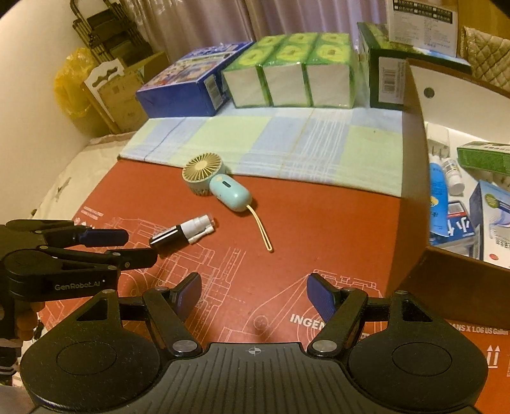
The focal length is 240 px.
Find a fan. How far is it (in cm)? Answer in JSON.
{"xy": [200, 168], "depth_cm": 33.5}
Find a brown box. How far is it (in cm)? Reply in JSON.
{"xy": [434, 281], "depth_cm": 12.3}
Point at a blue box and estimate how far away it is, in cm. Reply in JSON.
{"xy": [188, 88], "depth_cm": 43.4}
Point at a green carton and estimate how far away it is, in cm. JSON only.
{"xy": [245, 79], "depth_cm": 40.6}
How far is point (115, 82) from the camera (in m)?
0.983
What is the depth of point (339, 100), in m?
0.380
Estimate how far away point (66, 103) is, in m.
1.054
